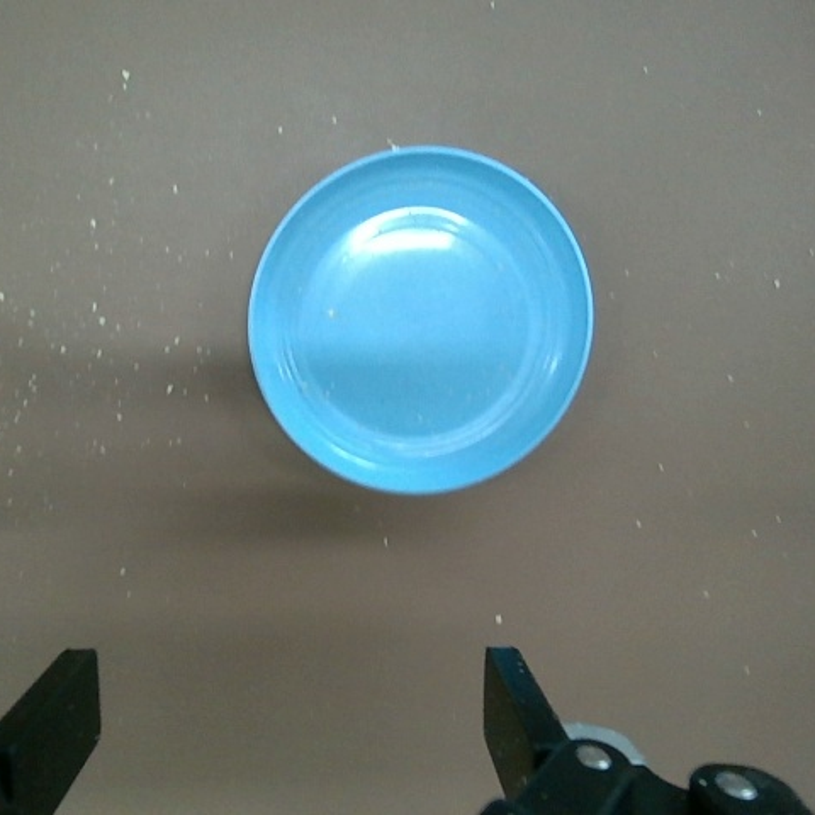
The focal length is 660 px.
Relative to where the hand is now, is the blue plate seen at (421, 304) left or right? The blue plate seen at (421, 304)? right.
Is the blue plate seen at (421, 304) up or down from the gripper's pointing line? Go up.
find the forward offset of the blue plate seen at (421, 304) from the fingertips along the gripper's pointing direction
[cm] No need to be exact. About 24 centimetres, forward only.
